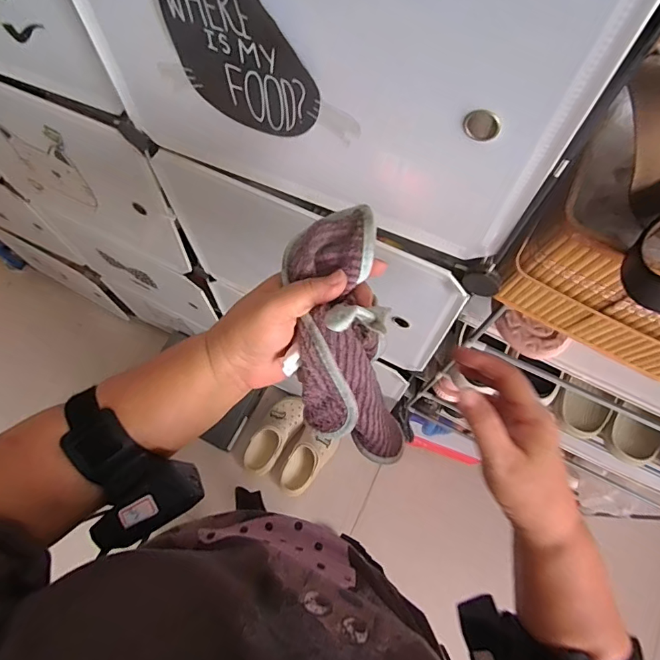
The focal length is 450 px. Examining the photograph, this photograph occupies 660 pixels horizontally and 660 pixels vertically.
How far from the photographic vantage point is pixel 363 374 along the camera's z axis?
0.324 m

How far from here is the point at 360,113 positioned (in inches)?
13.56

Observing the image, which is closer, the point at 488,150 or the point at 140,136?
the point at 488,150

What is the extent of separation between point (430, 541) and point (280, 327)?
103.3 centimetres

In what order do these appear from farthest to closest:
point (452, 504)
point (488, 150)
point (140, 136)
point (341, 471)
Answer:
point (341, 471) > point (452, 504) > point (140, 136) > point (488, 150)

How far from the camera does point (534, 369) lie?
2.582ft

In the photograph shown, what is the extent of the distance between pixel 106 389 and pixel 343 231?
19.2 centimetres

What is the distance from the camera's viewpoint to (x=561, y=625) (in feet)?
0.941

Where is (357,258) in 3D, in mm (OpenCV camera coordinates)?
(18, -48, 300)

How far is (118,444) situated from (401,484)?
1.061 meters

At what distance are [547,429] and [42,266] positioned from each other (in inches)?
54.87

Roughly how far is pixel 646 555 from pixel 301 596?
1.465 meters

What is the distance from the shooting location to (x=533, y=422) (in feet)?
1.008

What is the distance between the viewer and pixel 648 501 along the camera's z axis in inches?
36.19

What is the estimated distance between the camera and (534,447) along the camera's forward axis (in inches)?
11.77

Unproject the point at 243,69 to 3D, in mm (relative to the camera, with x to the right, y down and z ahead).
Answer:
(-68, -206, 357)

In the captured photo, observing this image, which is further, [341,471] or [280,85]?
[341,471]

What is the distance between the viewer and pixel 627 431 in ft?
2.510

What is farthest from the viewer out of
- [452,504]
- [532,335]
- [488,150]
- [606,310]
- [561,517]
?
[452,504]

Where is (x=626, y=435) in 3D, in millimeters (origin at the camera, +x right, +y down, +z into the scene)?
(503, 179, 766)

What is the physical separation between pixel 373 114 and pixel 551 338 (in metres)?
0.374

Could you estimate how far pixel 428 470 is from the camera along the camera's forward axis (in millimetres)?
1213
